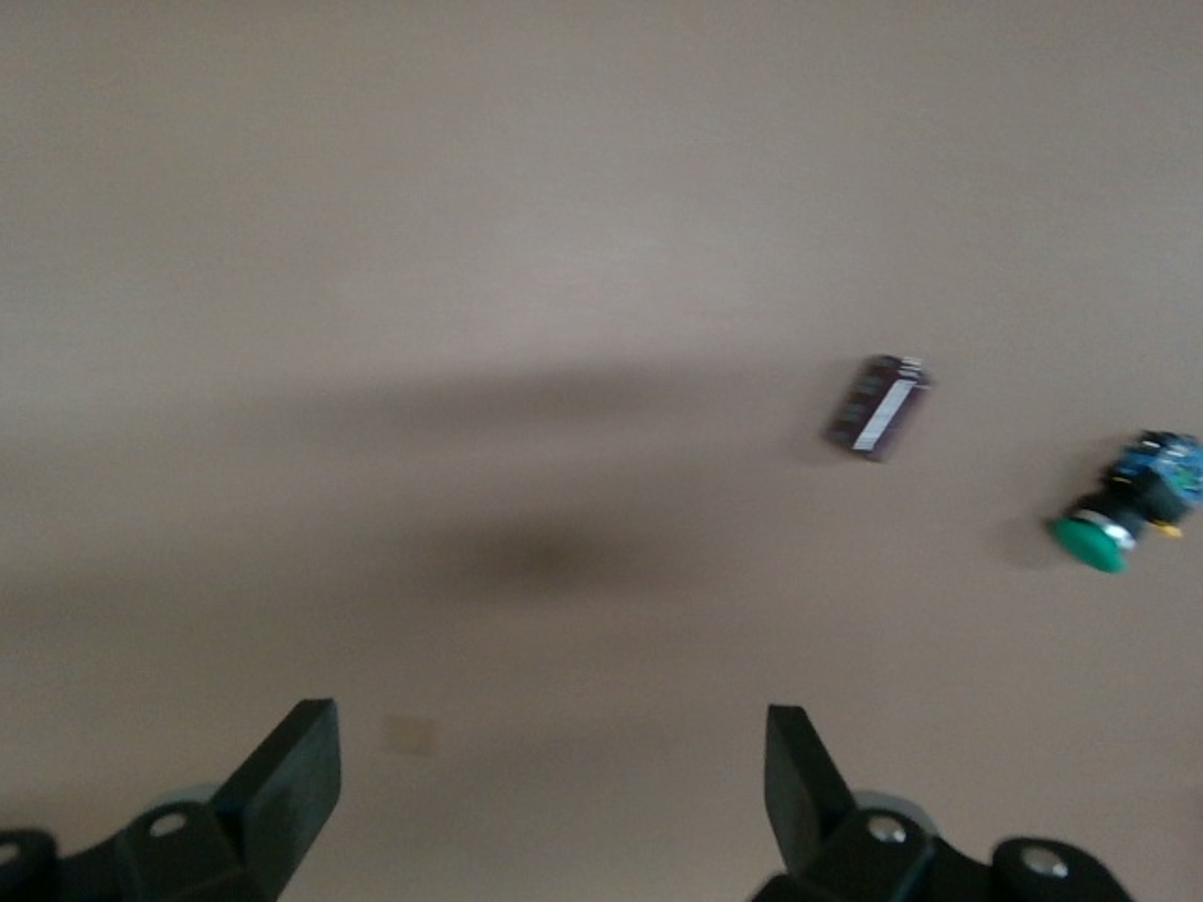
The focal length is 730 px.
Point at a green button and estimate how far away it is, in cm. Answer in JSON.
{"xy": [1128, 512], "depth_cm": 38.6}
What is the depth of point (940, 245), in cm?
38.1
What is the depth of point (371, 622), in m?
0.403
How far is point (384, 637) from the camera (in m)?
0.405
